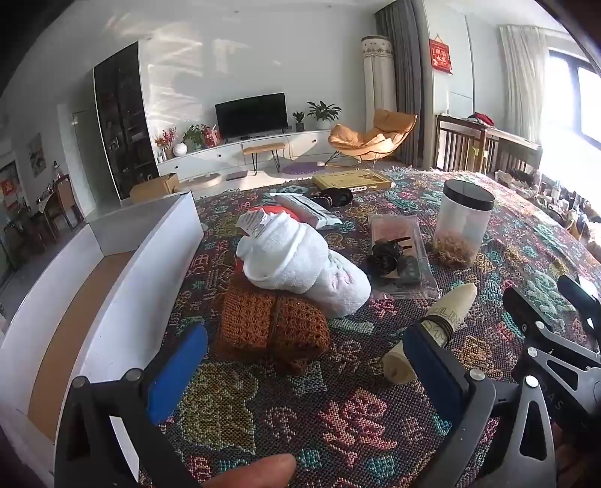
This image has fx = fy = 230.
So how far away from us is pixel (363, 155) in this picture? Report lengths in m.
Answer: It's about 1.866 metres away.
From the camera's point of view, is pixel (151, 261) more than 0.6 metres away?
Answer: nope
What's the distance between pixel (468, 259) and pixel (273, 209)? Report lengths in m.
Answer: ~0.322 metres
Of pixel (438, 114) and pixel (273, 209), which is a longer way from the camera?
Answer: Pixel (438, 114), I'd say.
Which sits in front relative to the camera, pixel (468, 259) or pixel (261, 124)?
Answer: The nearer one is pixel (468, 259).
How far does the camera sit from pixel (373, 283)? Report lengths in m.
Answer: Around 0.296 metres.
